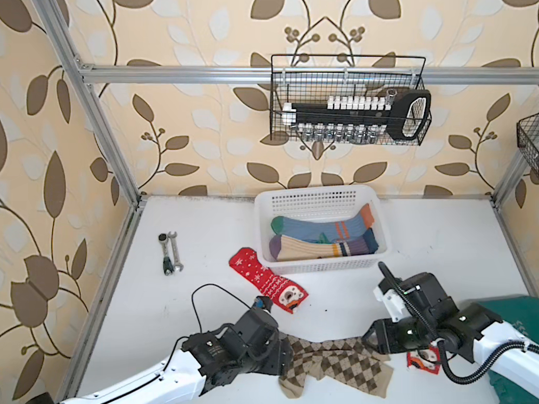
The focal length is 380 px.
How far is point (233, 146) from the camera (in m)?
1.112
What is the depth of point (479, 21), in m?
0.857
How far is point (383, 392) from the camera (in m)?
0.841
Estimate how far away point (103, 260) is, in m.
1.120
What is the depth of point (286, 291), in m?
1.003
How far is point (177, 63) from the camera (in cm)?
93.4
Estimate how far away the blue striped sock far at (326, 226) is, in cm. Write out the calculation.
Actual size ≈ 28.1 cm
Opposite edges: (277, 232), (375, 219)
Apparent size = sqrt((375 - 277)^2 + (232 - 219)^2) = 99 px
Distance from the camera = focal length * actual size / apparent size = 380 * 28.1 / 99 = 107.9 cm
